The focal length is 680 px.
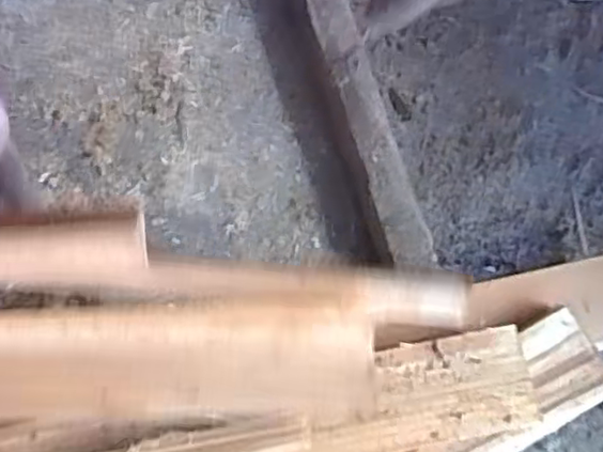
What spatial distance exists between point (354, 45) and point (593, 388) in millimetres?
295

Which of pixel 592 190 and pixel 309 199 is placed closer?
pixel 309 199

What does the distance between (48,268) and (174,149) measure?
6.96 inches

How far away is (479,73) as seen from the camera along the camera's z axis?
613 mm

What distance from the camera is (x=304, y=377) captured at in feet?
1.30

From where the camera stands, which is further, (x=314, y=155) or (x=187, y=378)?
(x=314, y=155)

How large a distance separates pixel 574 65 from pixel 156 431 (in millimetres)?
474

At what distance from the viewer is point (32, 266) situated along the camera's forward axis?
37.9cm

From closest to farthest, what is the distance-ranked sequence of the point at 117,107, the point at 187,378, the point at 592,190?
the point at 187,378
the point at 117,107
the point at 592,190

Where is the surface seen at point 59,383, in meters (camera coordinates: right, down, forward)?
(-0.142, 0.092, 0.383)

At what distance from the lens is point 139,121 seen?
1.723ft

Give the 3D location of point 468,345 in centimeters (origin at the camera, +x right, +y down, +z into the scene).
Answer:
(10.3, 7.7, 47.4)

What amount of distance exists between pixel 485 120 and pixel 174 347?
1.132 feet

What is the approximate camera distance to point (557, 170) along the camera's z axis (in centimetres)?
61.2

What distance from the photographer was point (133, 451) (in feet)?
1.35

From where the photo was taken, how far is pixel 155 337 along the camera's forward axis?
395 millimetres

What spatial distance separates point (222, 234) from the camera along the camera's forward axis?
0.52 meters

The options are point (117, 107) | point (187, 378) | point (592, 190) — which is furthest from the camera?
point (592, 190)

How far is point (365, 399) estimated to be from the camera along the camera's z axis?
1.298 feet

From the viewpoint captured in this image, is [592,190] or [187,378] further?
[592,190]

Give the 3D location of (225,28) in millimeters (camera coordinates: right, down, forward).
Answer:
(-67, -166, 566)

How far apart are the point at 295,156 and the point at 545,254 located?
0.21 meters

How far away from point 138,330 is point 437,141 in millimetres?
312
